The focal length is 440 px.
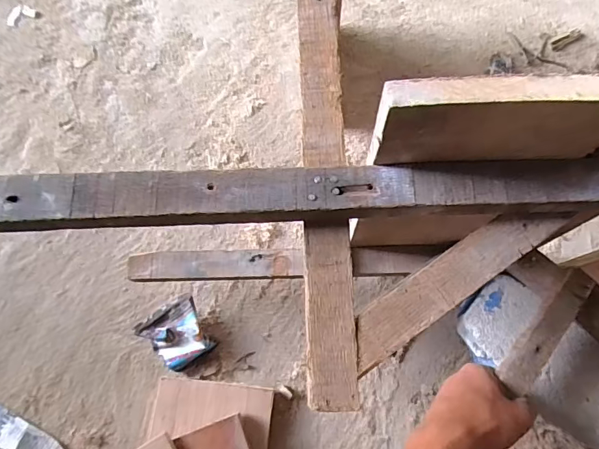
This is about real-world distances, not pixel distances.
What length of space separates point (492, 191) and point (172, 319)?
14.98 inches

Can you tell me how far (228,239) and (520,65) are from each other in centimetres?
49.2

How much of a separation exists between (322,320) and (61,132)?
51.3cm

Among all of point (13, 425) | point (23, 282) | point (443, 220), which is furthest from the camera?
point (23, 282)

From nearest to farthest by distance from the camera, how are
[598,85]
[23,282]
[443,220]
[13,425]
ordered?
[598,85], [443,220], [13,425], [23,282]

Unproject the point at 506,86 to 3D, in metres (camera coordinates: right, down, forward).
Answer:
(0.104, -0.069, 0.211)

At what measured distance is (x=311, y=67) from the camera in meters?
0.319

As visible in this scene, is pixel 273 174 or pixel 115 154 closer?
pixel 273 174

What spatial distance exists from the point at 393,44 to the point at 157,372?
54.5cm

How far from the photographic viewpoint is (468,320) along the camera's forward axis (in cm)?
45.7

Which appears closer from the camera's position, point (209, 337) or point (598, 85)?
point (598, 85)

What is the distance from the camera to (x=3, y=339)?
1.761 feet

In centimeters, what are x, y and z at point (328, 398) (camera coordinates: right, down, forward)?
(1.7, 10.1, 25.3)

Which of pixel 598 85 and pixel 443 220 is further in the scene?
pixel 443 220

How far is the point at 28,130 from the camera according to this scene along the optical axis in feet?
2.013

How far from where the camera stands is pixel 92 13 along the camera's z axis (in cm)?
67.2

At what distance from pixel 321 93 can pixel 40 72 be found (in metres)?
0.517

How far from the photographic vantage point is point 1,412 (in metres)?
0.511

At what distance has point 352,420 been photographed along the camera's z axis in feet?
1.615

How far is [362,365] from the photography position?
25.8 cm

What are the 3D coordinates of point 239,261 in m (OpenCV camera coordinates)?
(-0.063, 0.040, 0.473)

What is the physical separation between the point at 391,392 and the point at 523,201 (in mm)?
320

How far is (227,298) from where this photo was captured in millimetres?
539
